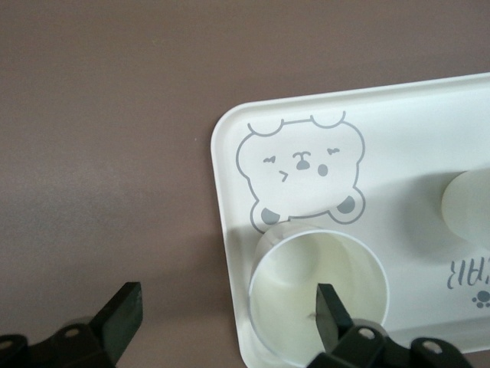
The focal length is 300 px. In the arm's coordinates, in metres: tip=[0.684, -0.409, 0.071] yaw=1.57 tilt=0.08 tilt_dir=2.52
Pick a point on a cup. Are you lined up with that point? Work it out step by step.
Cup: pixel (287, 295)
Going straight down, the gripper lands at: (230, 264)
Gap right in the picture: about 0.044 m
Gap up in the picture: about -0.026 m
Picture right, in the arm's axes = (cos(yaw), sin(yaw)) = (cos(1.57), sin(1.57)) = (0.001, 1.000)
Picture up, in the arm's axes = (-sin(yaw), cos(yaw)) = (-1.000, 0.001)
Move = gap right * picture right + gap up * picture up = 0.044 * (0.001, 1.000) + (-0.026) * (-1.000, 0.001) = (0.026, 0.044) m
New position = tip + move = (0.684, -0.409) + (0.026, 0.044) = (0.710, -0.365) m
Length of the move = sqrt(0.026^2 + 0.044^2) = 0.051 m
Lined up (within 0.02 m)? 0.051 >= 0.02, so no
